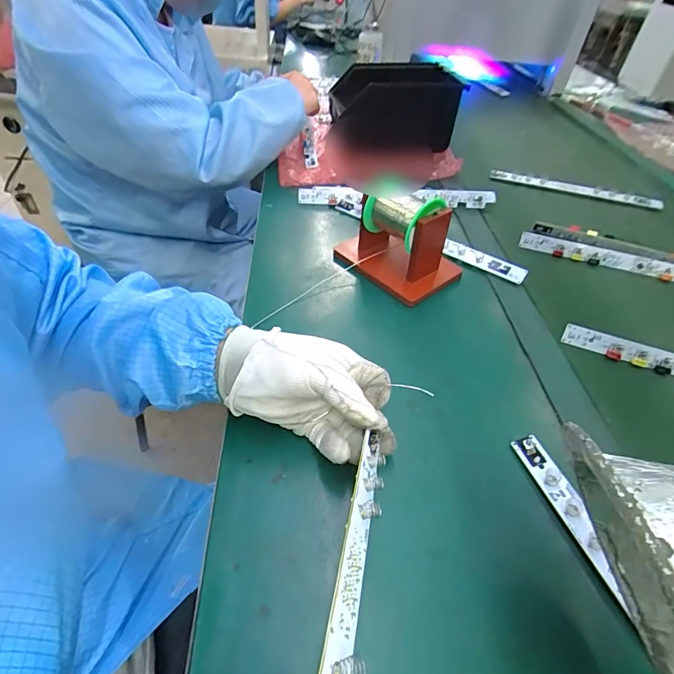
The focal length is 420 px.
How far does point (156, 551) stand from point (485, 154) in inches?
46.39

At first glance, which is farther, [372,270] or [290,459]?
[372,270]

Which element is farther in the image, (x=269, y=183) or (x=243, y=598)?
(x=269, y=183)

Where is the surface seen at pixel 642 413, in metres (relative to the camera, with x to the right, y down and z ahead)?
(0.332, 0.083, 0.457)

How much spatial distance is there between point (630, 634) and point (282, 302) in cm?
40.8

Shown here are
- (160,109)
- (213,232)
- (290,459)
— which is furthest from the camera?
(213,232)

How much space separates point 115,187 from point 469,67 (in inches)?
44.80

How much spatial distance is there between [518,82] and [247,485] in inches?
57.92

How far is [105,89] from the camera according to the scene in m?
0.575

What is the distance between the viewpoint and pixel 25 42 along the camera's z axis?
60.1 cm

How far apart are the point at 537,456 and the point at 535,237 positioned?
36.2 centimetres

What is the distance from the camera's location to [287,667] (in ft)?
0.808

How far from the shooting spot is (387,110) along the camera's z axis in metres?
0.783

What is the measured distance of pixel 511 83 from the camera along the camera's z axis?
1.305m

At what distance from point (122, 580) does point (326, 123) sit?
34.42 inches

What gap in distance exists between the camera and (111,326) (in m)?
0.326

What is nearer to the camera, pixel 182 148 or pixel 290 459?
pixel 290 459

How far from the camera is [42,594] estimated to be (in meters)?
0.193

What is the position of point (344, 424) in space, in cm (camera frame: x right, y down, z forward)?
(0.6, 7.1, 34.0)

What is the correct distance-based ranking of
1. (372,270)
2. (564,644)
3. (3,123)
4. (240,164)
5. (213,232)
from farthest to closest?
(3,123) → (213,232) → (240,164) → (372,270) → (564,644)

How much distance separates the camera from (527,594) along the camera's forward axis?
0.938 ft

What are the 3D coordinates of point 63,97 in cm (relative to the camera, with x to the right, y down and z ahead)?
(-40.0, -35.2, 61.7)

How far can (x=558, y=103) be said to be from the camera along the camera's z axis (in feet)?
3.919
